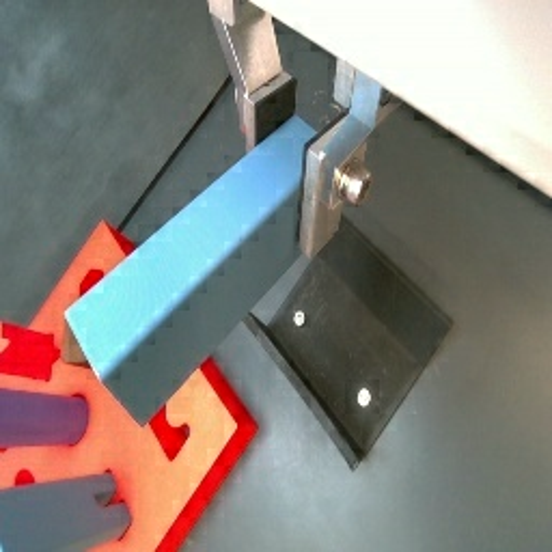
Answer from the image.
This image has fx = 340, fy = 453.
Operator: From this vantage point, how far off is pixel (410,436)? Tell me briefly.
Robot: 10.6 inches from the camera.
Operator: Let me know the depth of pixel (458,361). Answer in a sentence.
Robot: Pixel (458,361) sits about 10.7 inches away.
Operator: Estimate the camera's range to pixel (104,477). Tell me briefly.
Robot: 11.0 inches from the camera.
